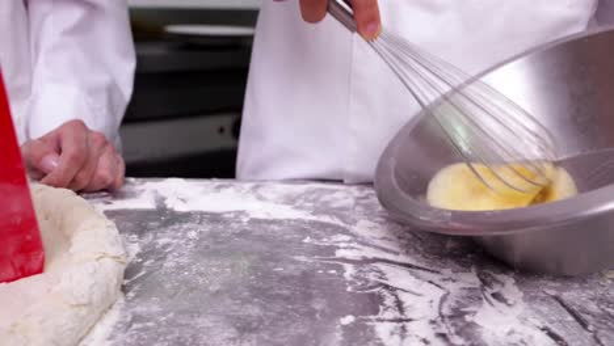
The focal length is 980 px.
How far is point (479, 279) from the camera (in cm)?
69.8
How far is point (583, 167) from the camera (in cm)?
77.1
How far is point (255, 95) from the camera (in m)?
0.950
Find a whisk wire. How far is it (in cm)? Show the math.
Pixel: (466, 108)
Edges: (379, 38), (549, 178)
Size in pixels = sqrt((549 - 379)^2 + (178 - 38)^2) = 220 px
Physical size ≈ 18.0 cm
Distance from the camera = focal length * physical size / size in pixels = 980 * 18.0 / 220 = 80.2 cm
